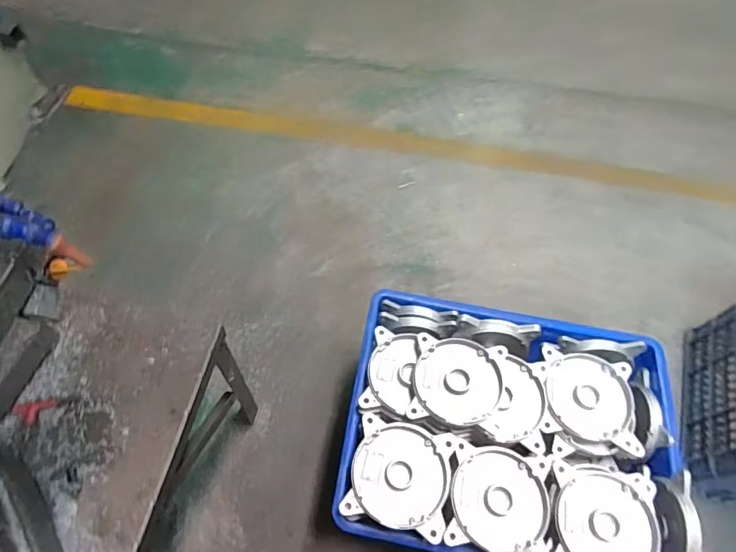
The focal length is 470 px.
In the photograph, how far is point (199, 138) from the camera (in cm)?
148.9

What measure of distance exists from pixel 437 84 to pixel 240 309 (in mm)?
1110

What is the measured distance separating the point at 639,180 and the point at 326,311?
102.8 centimetres

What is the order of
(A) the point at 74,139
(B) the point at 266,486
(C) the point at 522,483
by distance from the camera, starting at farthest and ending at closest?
(A) the point at 74,139 → (B) the point at 266,486 → (C) the point at 522,483

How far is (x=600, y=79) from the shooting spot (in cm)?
185.7

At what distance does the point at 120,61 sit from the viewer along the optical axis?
170.0 centimetres

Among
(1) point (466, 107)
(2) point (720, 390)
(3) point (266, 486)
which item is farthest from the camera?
(1) point (466, 107)

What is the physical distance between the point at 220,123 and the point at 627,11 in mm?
1525

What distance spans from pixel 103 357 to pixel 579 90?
6.385 feet

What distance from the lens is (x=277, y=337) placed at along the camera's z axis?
118.7 centimetres

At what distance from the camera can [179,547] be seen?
94.6cm

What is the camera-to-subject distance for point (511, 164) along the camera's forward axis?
1.575 metres

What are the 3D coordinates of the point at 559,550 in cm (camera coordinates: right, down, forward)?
(28.2, 40.7, 70.9)

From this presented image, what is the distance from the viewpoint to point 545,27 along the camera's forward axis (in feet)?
6.305

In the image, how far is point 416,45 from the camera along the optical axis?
1.786 metres

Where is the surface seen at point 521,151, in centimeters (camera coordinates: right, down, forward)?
(50.2, -41.1, 157.5)

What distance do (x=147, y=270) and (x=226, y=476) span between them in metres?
0.603

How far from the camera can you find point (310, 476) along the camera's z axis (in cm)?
102.8

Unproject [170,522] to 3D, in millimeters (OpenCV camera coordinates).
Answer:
(-412, 515, 958)

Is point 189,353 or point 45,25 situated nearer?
point 189,353

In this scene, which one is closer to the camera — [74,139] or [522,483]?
[522,483]

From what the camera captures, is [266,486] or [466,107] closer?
[266,486]

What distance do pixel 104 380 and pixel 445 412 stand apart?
1.652ft
